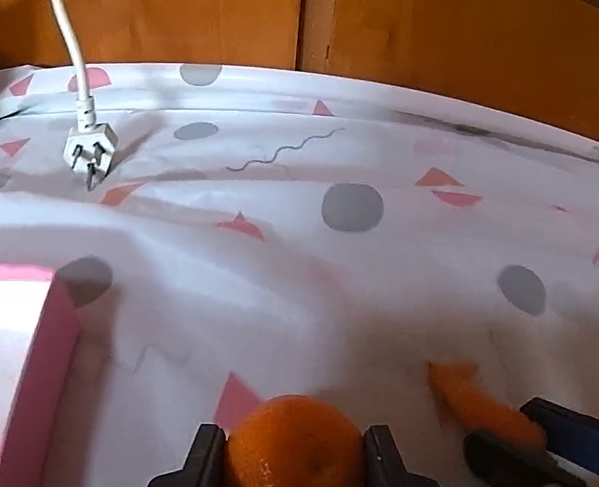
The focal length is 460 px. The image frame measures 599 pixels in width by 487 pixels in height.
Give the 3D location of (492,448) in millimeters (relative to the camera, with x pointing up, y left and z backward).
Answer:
(-65, -64, -129)

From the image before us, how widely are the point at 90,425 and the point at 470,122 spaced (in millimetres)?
335

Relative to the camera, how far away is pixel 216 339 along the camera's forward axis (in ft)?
0.56

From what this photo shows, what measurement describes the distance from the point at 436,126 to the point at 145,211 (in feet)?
0.76

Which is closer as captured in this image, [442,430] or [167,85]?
[442,430]

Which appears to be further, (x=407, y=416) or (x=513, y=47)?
(x=513, y=47)

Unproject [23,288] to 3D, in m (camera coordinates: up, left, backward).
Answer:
(-0.013, 0.102, -0.147)

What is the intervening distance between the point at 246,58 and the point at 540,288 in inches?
10.74

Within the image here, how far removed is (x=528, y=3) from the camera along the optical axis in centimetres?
29.4

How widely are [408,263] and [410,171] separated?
0.287ft

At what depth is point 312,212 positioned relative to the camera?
0.749 ft

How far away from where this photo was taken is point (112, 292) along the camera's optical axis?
0.18m

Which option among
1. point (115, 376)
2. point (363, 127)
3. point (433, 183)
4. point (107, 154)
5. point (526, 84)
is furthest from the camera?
point (526, 84)

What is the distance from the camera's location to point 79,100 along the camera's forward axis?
234 millimetres

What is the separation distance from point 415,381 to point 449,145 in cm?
20.6

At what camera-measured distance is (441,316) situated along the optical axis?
0.20 metres

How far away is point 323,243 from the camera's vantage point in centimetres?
22.1

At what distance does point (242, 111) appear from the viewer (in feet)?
1.06

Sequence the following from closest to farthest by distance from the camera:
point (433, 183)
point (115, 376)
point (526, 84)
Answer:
point (115, 376)
point (433, 183)
point (526, 84)

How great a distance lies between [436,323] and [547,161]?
22.4 centimetres

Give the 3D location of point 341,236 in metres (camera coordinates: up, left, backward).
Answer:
(0.004, -0.021, -0.225)

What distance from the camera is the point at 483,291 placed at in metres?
0.21

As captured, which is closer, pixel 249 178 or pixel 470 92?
pixel 249 178
